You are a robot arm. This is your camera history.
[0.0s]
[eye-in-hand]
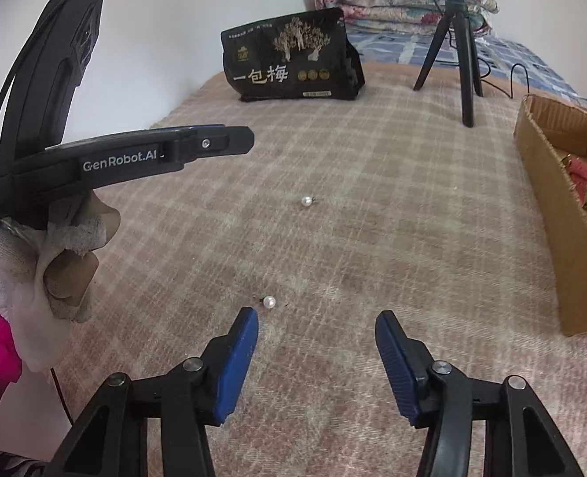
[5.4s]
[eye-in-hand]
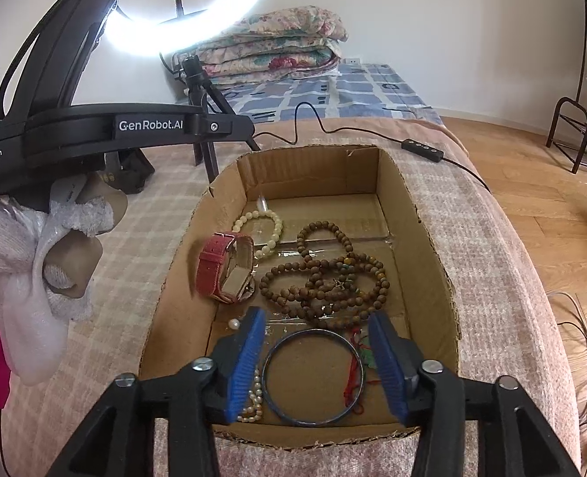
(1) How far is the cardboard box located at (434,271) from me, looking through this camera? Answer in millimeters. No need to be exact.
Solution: 151 millimeters.
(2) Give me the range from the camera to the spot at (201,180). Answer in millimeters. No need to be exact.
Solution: I'd estimate 401 millimeters.
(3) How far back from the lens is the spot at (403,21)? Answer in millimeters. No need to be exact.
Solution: I'd estimate 1039 millimeters.
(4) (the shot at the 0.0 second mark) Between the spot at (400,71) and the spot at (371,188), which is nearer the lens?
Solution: I'd say the spot at (371,188).
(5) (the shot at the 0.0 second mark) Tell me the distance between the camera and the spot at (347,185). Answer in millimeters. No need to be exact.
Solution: Its depth is about 237 millimeters.
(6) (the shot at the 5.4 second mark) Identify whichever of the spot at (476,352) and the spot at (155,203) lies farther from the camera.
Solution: The spot at (155,203) is the more distant one.
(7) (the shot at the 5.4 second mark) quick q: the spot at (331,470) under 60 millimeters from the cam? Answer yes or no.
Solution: No
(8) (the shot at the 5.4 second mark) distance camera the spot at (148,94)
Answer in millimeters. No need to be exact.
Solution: Roughly 898 millimeters from the viewpoint.
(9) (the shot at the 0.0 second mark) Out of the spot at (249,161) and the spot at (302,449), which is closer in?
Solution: That's the spot at (302,449).
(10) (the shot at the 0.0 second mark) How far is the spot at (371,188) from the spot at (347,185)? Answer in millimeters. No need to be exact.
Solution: Estimated: 22 millimeters.
